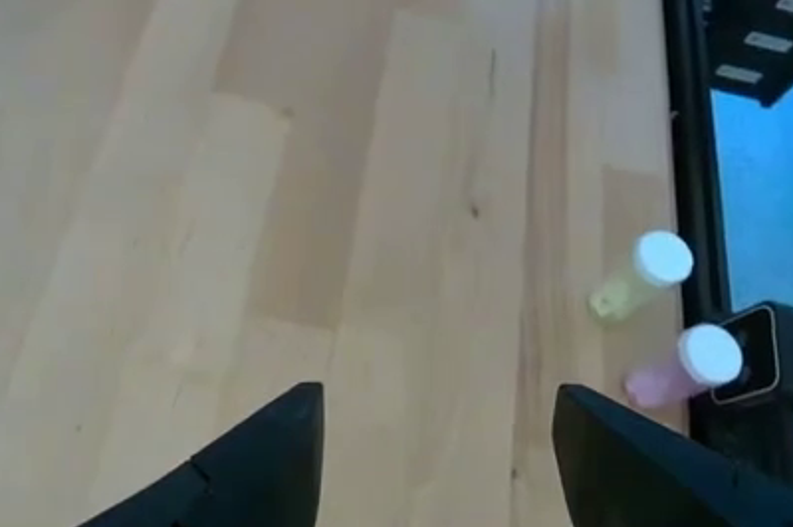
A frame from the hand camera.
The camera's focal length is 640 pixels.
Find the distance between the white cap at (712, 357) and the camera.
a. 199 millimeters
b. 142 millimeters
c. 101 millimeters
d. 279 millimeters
d. 279 millimeters

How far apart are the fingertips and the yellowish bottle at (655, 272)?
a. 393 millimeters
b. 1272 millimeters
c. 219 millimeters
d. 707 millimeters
c. 219 millimeters

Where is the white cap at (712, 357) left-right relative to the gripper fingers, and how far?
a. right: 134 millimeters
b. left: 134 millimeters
a. right: 134 millimeters

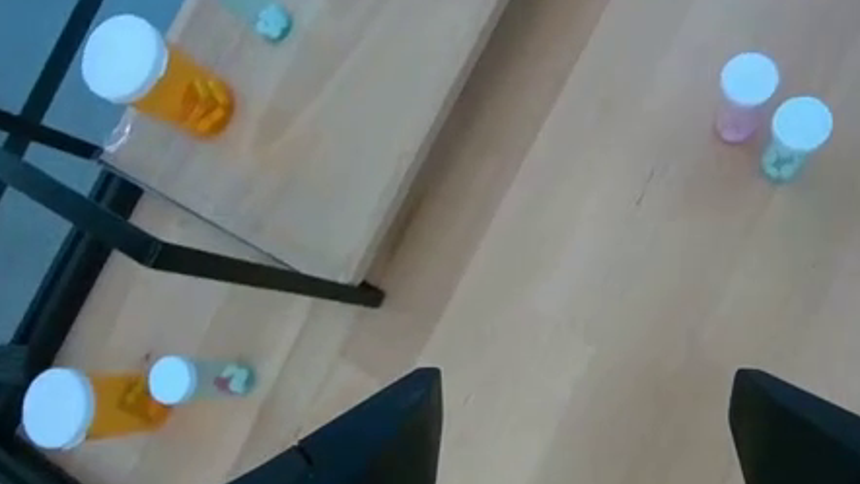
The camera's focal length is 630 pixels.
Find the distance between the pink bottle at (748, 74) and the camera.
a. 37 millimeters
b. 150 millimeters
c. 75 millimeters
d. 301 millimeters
d. 301 millimeters

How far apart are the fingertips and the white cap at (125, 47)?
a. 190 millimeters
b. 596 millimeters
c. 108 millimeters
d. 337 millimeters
d. 337 millimeters

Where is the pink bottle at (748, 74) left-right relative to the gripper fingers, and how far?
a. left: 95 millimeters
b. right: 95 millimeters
b. right: 95 millimeters

